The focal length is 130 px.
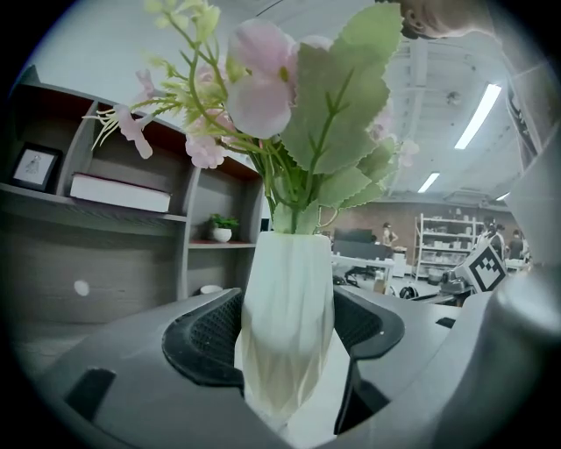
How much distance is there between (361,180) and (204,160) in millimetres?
117

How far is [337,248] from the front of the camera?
85.30 inches

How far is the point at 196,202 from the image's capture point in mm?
419

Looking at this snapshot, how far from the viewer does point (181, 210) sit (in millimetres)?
331

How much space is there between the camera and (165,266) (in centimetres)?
32.9

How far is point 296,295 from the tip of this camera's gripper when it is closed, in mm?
50

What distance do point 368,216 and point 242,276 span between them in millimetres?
4409

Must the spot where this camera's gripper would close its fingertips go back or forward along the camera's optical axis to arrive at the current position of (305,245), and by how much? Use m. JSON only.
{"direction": "back", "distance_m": 0.043}

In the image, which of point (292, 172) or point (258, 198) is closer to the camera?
point (292, 172)

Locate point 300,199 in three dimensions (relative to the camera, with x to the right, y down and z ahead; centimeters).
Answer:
(0.9, -1.4, 7.1)

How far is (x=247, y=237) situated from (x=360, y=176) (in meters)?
0.501

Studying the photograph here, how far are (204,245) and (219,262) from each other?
208mm

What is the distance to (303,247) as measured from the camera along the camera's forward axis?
66mm

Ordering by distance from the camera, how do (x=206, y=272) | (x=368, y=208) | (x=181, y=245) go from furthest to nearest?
1. (x=368, y=208)
2. (x=206, y=272)
3. (x=181, y=245)

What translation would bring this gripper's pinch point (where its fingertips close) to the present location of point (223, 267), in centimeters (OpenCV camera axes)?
(-26.2, 13.1, 40.8)

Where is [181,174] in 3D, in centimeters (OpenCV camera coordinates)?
(-33.6, -16.4, 35.8)

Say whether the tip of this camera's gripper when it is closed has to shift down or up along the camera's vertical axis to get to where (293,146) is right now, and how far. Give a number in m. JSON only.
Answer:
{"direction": "up", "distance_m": 0.092}

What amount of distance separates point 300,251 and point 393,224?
15.703 ft

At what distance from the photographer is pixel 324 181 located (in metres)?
0.069

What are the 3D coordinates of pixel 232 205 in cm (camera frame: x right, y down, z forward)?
(-21.6, -8.2, 54.5)

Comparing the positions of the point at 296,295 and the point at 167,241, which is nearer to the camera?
the point at 296,295

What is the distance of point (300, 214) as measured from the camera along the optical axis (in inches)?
2.90

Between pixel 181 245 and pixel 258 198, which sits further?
pixel 258 198

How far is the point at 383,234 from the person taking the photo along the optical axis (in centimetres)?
351.3

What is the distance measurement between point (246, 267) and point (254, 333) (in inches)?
18.80

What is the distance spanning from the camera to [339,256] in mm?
2144

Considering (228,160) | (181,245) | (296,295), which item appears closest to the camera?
(296,295)
